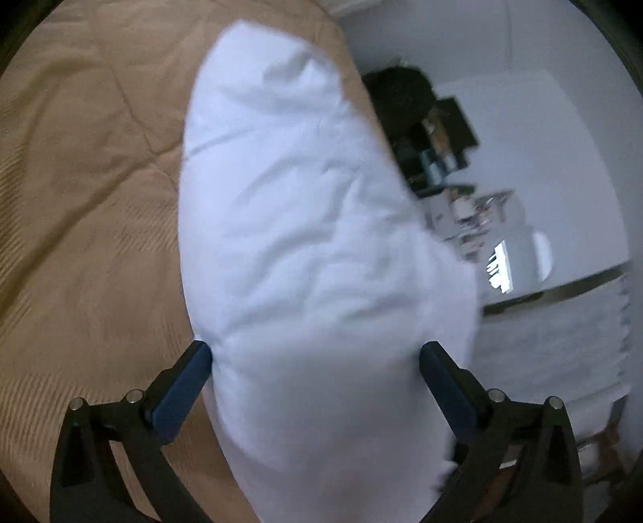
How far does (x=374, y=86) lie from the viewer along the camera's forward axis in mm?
1474

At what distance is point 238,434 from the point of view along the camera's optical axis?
0.094 meters

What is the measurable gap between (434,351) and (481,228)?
2.106 metres

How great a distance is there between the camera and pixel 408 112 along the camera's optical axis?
1456 millimetres

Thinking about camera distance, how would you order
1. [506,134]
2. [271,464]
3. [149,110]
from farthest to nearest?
1. [506,134]
2. [149,110]
3. [271,464]

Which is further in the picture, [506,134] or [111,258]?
[506,134]

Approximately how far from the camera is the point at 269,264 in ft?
0.367

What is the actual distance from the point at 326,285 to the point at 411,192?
1.898 metres

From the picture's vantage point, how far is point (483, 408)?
0.061 meters

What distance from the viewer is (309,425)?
98mm

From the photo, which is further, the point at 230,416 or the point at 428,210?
the point at 428,210

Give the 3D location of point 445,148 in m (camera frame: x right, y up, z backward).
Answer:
(1.084, 1.036, -1.695)

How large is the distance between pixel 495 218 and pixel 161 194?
2264mm

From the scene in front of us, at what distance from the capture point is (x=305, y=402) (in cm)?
10.0

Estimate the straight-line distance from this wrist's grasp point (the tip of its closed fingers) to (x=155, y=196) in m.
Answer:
0.161

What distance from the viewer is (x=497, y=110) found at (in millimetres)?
1546

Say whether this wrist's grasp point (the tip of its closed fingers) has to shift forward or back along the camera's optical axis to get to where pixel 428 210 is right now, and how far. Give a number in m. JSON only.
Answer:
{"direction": "forward", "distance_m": 1.561}

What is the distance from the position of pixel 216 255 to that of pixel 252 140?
0.239ft

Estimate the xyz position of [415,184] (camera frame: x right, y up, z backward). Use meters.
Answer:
(0.775, 0.680, -1.742)

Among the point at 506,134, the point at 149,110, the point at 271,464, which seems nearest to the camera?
the point at 271,464

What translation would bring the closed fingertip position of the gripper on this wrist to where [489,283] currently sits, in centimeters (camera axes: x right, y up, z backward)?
(147.0, -5.4, -160.9)

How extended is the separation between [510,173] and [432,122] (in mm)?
845

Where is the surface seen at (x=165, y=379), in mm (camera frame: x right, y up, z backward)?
(-58, -41, -77)

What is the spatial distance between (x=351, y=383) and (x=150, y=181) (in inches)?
7.84

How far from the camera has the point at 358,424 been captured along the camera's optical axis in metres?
0.103

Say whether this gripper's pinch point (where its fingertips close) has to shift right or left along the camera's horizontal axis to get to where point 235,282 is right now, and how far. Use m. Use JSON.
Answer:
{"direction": "left", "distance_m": 0.035}
